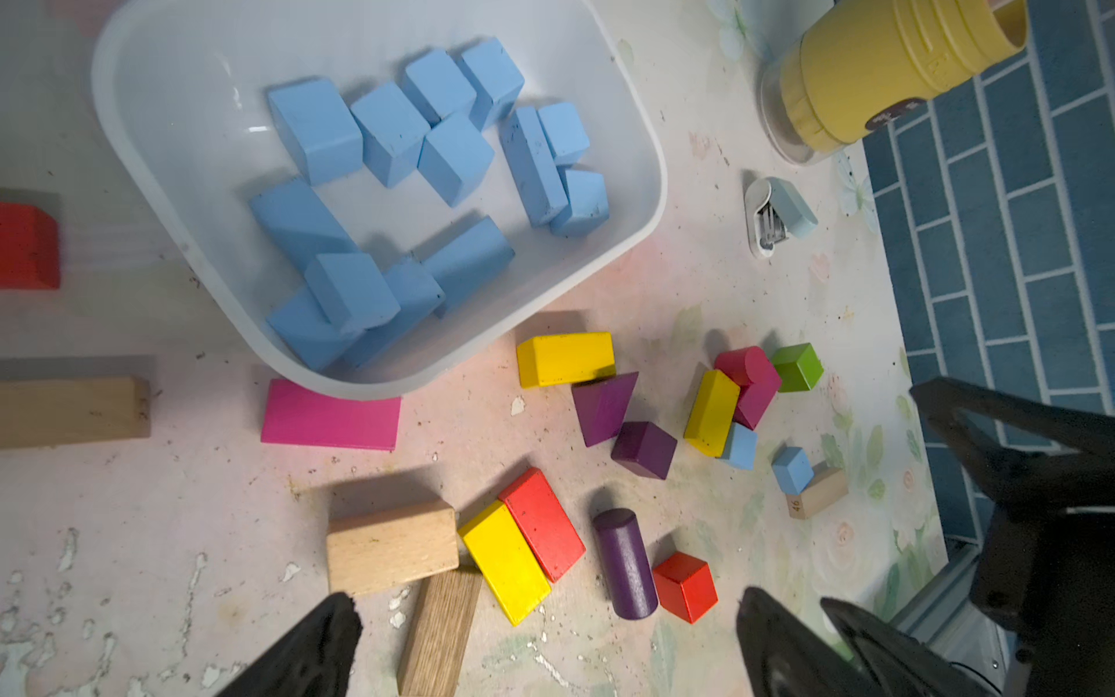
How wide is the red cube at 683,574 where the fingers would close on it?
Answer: ~4.2 cm
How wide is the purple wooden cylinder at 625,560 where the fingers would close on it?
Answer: ~2.9 cm
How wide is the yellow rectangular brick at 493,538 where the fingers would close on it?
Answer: ~2.9 cm
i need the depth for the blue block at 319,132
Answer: ~18.8 cm
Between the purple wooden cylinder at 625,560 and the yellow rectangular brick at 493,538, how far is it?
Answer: ~8.7 cm
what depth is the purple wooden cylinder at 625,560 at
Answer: ~24.8 cm
